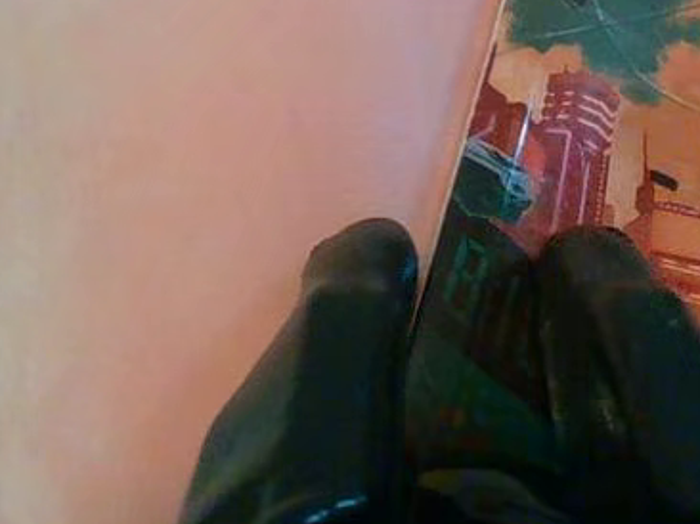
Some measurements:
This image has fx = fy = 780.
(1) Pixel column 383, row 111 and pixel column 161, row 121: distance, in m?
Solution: about 0.038 metres
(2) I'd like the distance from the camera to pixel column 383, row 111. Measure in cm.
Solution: about 13.3 centimetres
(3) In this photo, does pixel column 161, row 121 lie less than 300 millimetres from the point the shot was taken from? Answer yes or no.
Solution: yes
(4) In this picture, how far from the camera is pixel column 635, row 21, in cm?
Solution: about 12.7 centimetres
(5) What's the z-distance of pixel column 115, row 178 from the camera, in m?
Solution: about 0.132 metres
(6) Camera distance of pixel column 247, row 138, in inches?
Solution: about 5.1 inches
